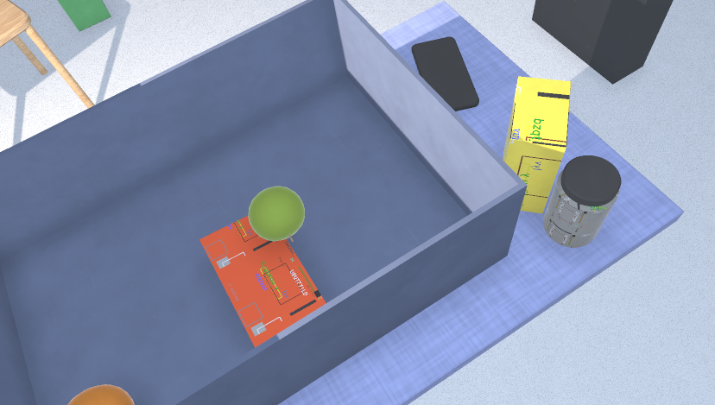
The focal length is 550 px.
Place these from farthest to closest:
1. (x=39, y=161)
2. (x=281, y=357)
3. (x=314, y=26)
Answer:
(x=314, y=26), (x=39, y=161), (x=281, y=357)

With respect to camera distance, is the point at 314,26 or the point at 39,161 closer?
the point at 39,161

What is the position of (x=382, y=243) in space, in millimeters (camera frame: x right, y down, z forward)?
(33, 56, 730)

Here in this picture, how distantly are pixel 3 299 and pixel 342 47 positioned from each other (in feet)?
1.949

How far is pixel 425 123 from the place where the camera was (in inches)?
27.54

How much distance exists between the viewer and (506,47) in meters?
2.051

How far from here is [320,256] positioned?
28.80 inches

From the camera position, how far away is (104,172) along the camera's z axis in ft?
2.516

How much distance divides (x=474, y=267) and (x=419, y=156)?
19.7cm

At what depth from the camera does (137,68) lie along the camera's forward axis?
222.3cm

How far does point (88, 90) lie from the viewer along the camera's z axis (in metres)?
2.191

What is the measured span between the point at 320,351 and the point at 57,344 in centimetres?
37.1

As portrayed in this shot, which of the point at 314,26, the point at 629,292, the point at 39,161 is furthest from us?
the point at 629,292

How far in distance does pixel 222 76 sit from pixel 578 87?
1526mm

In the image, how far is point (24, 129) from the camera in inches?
83.48

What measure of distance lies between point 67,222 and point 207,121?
0.252m

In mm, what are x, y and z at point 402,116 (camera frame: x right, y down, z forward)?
(63, -120, 759)

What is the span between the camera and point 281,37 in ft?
2.502

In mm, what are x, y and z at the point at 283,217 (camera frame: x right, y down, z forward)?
(-89, 18, 656)

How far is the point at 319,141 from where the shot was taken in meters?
0.831

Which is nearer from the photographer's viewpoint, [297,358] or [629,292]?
[297,358]

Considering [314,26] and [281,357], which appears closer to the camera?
[281,357]

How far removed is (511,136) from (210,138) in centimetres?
45.2
